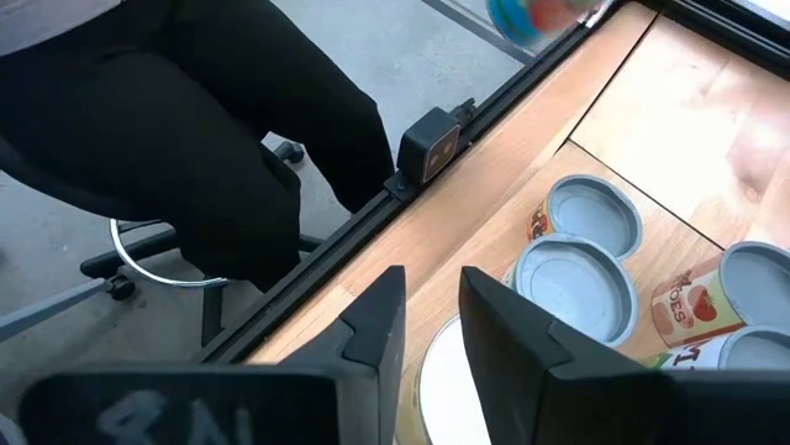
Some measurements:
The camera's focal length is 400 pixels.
Query: What's the left-right and up-down distance between where the gripper is pointing and the white-topped can at (x=438, y=389)?
Result: Pointing the fingers straight at the white-topped can at (x=438, y=389) calls for a shift of 0.4 cm to the right and 4.5 cm down.
Query: How much more forward travel do the fingers need to be level with the white-topped can at (x=438, y=389)?
Result: Projected onto the approach axis, the distance from the fingertips to the white-topped can at (x=438, y=389) comes to 1.0 cm.
